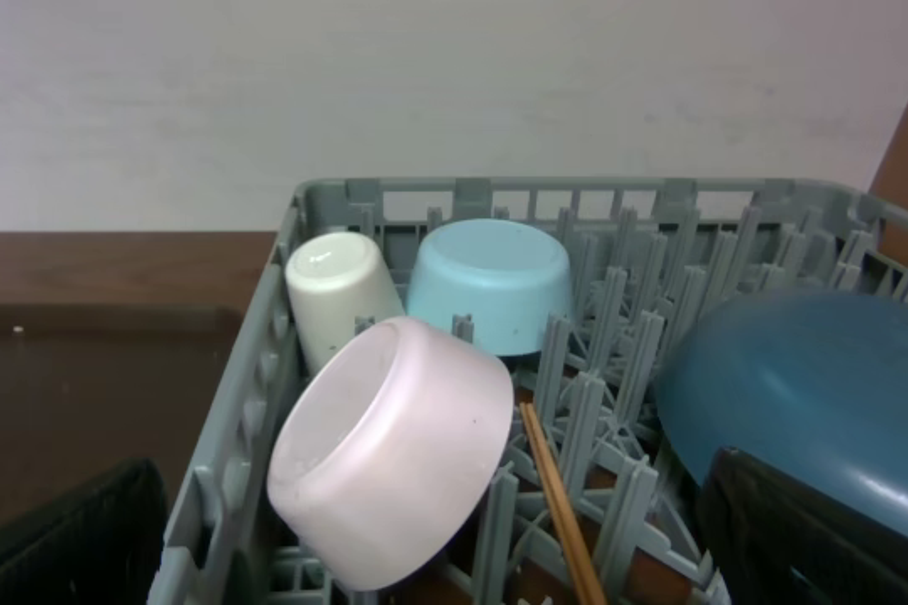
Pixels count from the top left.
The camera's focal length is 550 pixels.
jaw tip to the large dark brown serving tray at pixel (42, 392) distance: 379 mm
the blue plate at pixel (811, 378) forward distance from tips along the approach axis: 118 mm
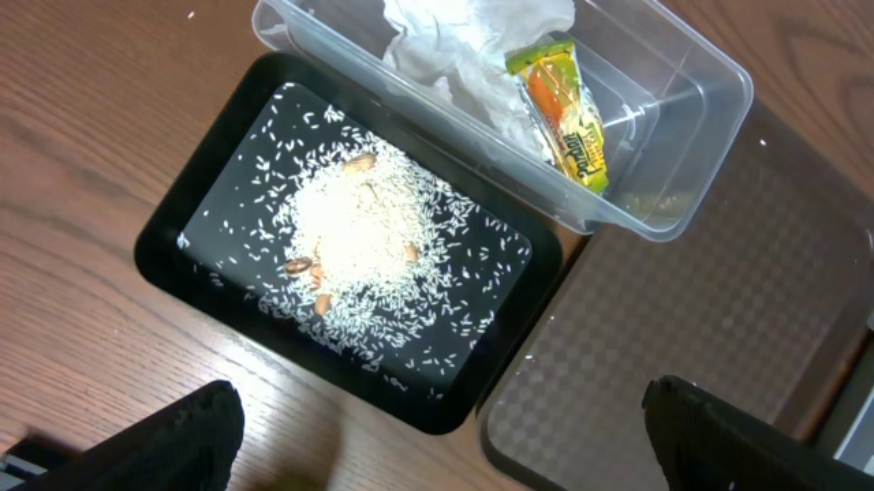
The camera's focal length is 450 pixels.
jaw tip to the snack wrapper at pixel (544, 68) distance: 297 mm
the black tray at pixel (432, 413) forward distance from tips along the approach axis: 201 mm
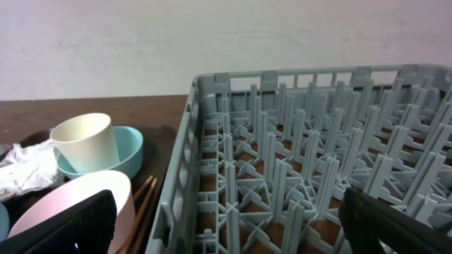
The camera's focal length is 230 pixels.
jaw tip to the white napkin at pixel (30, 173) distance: 353 mm
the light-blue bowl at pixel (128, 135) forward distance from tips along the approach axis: 262 mm
